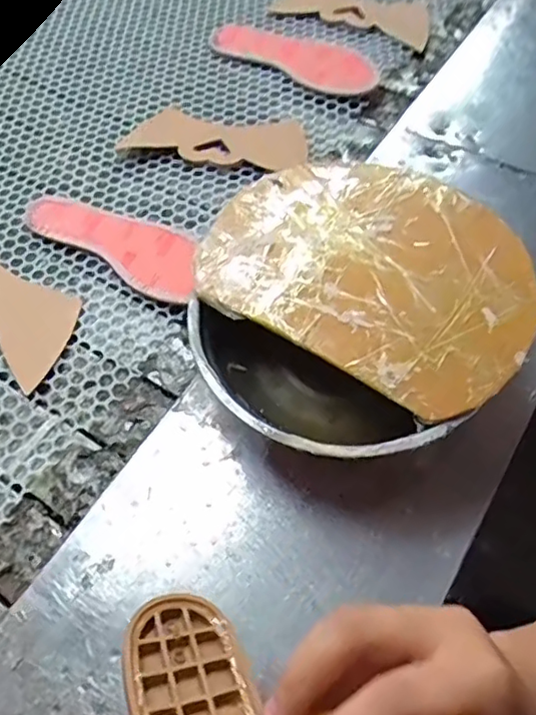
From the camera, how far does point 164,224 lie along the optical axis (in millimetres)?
601

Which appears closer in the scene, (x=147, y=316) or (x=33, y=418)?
(x=33, y=418)

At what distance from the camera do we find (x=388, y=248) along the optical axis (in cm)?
44.5

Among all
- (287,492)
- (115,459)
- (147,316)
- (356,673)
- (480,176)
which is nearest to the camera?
(356,673)

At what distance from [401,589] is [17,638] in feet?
0.823

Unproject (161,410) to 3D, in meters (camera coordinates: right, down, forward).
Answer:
(-0.089, 0.044, 0.489)

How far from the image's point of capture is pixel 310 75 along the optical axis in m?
0.723

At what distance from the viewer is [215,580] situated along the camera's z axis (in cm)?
38.8

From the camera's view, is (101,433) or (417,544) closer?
(417,544)

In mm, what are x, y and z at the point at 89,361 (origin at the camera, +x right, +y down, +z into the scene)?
(-158, 3, 517)

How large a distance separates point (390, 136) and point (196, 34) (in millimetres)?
318

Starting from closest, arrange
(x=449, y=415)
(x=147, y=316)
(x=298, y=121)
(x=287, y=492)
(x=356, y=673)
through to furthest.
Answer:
1. (x=356, y=673)
2. (x=449, y=415)
3. (x=287, y=492)
4. (x=147, y=316)
5. (x=298, y=121)

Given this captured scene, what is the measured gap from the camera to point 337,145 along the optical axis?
66.4cm

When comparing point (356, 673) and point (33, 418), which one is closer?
point (356, 673)

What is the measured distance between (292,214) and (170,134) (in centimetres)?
27.3

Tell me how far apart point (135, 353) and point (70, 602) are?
0.216 metres

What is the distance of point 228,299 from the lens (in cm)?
42.7

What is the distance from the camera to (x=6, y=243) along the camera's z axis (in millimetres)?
594

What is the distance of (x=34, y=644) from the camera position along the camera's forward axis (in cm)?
36.9

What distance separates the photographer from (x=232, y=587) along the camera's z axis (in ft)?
1.260

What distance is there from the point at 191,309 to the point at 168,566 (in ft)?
0.593

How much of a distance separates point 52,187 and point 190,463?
376mm

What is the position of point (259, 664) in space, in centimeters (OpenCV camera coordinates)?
(-0.5, 19.0, 35.9)
